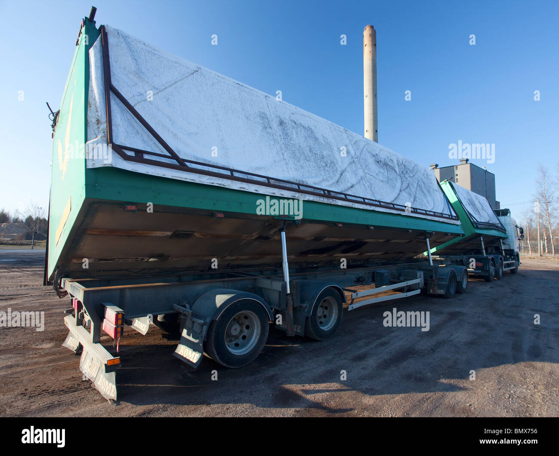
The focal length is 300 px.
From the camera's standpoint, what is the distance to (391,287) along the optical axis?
7.96m

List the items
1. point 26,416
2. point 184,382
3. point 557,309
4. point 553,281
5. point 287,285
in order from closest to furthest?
point 26,416
point 184,382
point 287,285
point 557,309
point 553,281

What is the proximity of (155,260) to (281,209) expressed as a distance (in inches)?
86.2

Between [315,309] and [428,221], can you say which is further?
[428,221]

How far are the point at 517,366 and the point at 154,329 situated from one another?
6328mm

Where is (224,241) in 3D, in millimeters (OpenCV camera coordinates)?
(-906, 231, 5039)

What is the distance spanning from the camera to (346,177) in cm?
616

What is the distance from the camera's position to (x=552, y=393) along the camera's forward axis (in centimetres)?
369

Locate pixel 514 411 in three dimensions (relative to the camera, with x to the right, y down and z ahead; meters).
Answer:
(2.53, 1.97, 3.29)

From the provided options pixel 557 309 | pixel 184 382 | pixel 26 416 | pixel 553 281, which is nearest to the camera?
pixel 26 416

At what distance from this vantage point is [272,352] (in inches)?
197

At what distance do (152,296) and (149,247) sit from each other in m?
0.72

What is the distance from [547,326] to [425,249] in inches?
183

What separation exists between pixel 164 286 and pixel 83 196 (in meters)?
1.76

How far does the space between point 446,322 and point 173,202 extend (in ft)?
21.1

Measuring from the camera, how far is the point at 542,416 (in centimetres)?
318

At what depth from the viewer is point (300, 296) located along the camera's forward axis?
5211 mm

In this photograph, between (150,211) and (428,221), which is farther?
(428,221)

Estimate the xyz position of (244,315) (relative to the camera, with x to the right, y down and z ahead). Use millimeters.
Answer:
(-512, 1300, 4508)

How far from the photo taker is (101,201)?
322cm

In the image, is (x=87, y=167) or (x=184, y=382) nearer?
(x=87, y=167)

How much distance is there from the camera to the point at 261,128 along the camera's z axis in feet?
16.1

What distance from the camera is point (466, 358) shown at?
4.73m
